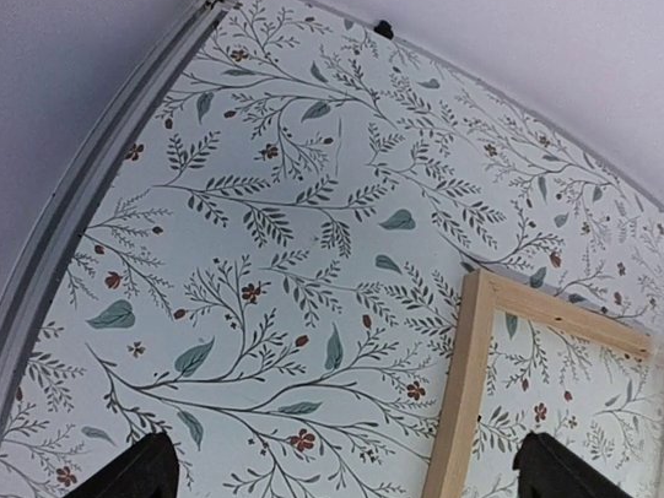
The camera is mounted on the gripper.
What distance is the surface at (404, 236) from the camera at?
33.1 cm.
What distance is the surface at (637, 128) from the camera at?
41.3 cm.
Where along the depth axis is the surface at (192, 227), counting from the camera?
28.6 cm.
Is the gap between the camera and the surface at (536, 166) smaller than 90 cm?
Yes.
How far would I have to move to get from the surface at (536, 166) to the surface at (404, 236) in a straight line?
19.6 cm.
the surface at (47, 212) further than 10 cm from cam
Yes.
